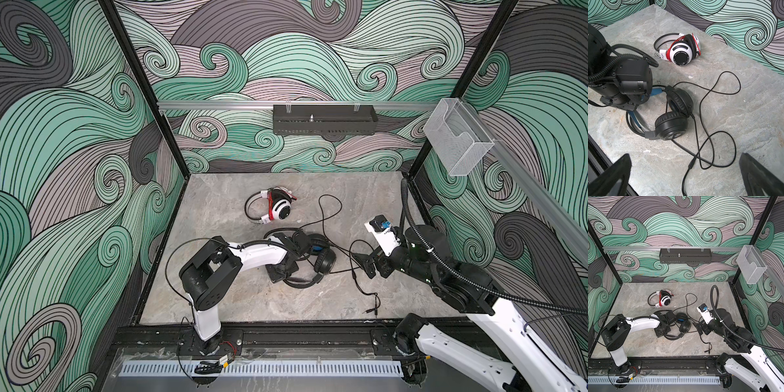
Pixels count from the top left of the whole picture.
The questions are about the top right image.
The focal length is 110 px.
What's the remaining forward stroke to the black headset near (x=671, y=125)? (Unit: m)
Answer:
0.162 metres ahead.
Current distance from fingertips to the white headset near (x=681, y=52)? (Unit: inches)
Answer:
approx 16.4 inches
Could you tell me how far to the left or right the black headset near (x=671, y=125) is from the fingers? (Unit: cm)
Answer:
My estimate is 3.2 centimetres to the left.
